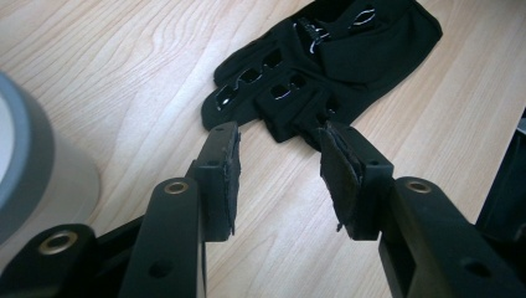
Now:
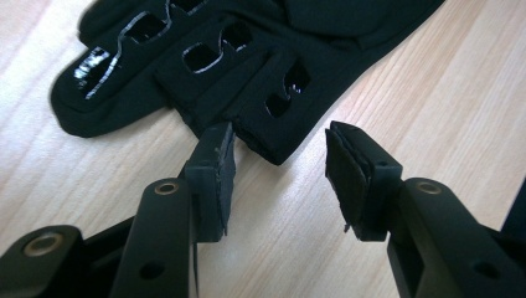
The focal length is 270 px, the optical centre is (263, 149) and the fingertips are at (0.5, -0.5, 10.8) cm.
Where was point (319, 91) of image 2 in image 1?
[345, 113]
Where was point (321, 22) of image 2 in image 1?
[345, 75]
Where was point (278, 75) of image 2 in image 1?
[321, 102]
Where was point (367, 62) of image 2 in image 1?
[373, 98]
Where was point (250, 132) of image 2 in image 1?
[307, 133]
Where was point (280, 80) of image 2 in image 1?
[323, 105]
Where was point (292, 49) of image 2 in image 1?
[328, 89]
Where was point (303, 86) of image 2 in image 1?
[336, 109]
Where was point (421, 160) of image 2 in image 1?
[414, 162]
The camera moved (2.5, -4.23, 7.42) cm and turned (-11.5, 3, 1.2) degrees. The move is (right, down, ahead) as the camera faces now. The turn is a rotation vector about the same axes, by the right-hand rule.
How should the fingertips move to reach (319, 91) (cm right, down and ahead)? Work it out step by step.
In image 1: (345, 113)
Lens distortion: small
With the camera's turn undone = (345, 113) rotated by (11.5, -3, -1.2) degrees = (332, 55)
Parallax in y = 55 - 91 = -36 px
Pixels from centre = 55 - 149 = -94 px
Depth = (focal length · move down - pixels from centre · move ahead) / parallax = (270 · (-4.23) - (-94) · 7.42) / (-36) = (-1142.1 - (-697.48)) / (-36) = -444.62 / (-36) = 12.4 cm
Right of the camera = (x - centre x) · depth / focal length = (319 - 263) · 12.4 / 270 = 2.6 cm
Down from the camera = (y - centre y) · depth / focal length = (91 - 149) · 12.4 / 270 = -2.7 cm
Offset = (right, down, depth) - fingertips = (2.6, -2.7, 12.4) - (0.5, -0.5, 10.8) = (2.1, -2.2, 1.6) cm
Between the fingers? no
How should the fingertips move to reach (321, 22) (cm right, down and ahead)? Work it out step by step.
In image 1: (345, 75)
Lens distortion: small
With the camera's turn undone = (345, 75) rotated by (11.5, -3, -1.2) degrees = (333, 12)
Parallax in x = 333 - 321 = 12 px
Pixels from centre = 333 - 263 = 70 px
Depth = (focal length · move right - pixels from centre · move ahead) / parallax = (270 · 2.5 - 70 · 7.42) / 12 = (675 - 519.4) / 12 = 155.6 / 12 = 13.0 cm
Right of the camera = (x - centre x) · depth / focal length = (321 - 263) · 13.0 / 270 = 2.8 cm
Down from the camera = (y - centre y) · depth / focal length = (22 - 149) · 13.0 / 270 = -6.1 cm
Offset = (right, down, depth) - fingertips = (2.8, -6.1, 13.0) - (0.5, -0.5, 10.8) = (2.3, -5.6, 2.2) cm
Between the fingers? no
